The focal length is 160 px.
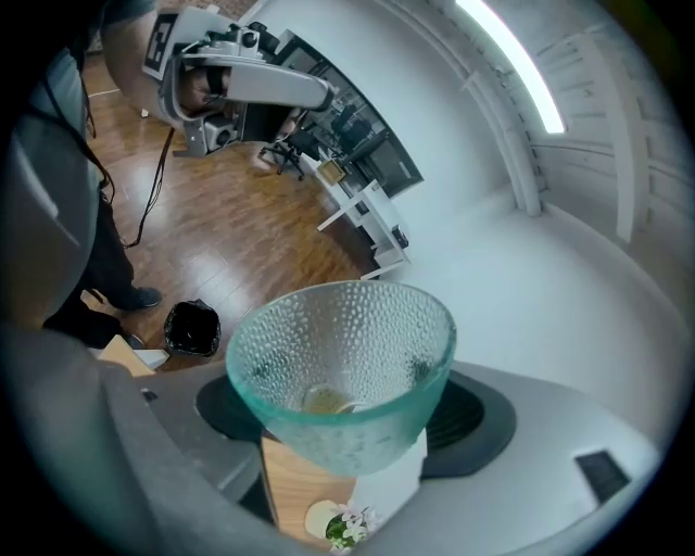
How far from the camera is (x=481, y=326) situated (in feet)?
3.21

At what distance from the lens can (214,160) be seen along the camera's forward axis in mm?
1254

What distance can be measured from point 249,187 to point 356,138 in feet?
6.53

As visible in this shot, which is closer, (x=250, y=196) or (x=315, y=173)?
(x=250, y=196)

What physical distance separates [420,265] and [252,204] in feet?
6.85

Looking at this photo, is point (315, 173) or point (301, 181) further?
point (315, 173)

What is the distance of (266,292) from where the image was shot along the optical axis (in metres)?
1.30

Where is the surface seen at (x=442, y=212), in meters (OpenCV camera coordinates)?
(1.444, -0.929, 2.212)

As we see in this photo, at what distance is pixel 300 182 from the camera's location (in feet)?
7.10

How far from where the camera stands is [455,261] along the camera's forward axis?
5.452 feet

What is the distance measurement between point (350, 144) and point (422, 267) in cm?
238.5

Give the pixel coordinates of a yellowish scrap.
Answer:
(323,401)

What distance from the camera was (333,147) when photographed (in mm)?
2542

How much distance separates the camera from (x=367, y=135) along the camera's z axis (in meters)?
2.23

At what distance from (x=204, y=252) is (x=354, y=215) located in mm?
2400

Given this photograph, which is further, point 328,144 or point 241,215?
point 328,144

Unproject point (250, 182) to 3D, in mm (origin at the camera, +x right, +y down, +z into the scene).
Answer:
(-1063, -998, 1529)

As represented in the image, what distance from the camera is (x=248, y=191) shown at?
1477mm
